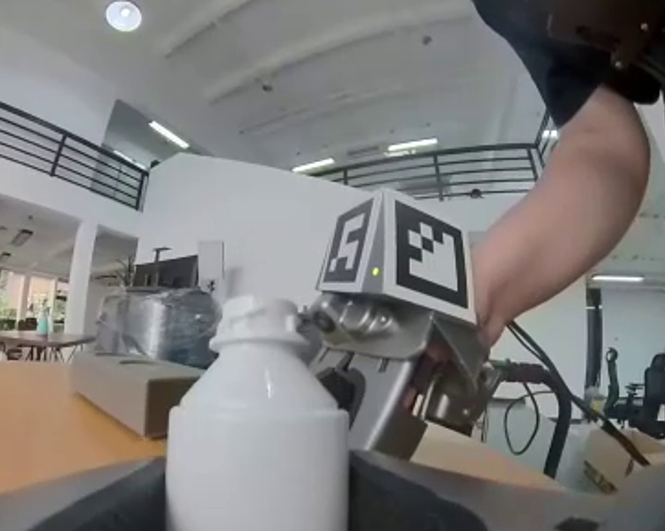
Which is at less depth: pixel (408, 168) or pixel (291, 259)?
=> Pixel (291, 259).
Where along the depth axis is pixel (471, 155), counting from the camera in metres? Round it.
=> 5.6 m.
Could you estimate how far pixel (324, 81) is from the camera in metres? Round it.
=> 6.7 m.
Between pixel (471, 155) and pixel (408, 168), what's the distance in metres? Round it.
=> 1.3 m.
